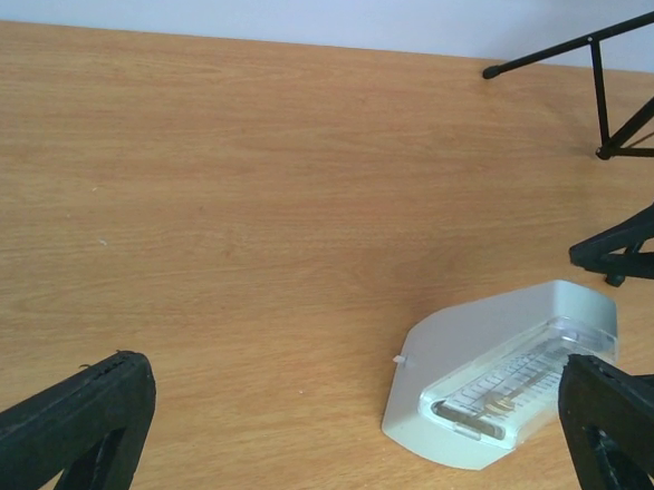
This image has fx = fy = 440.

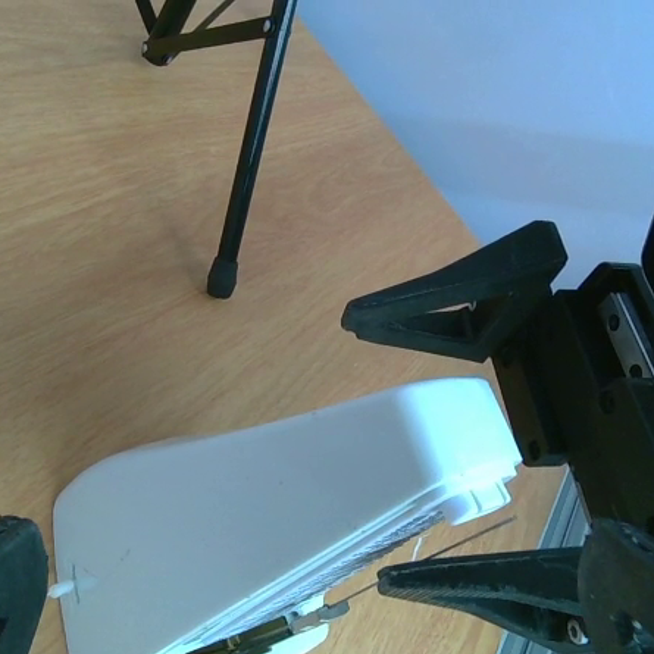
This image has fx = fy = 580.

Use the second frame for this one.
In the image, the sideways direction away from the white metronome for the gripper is right.
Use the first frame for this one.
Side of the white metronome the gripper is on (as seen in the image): left
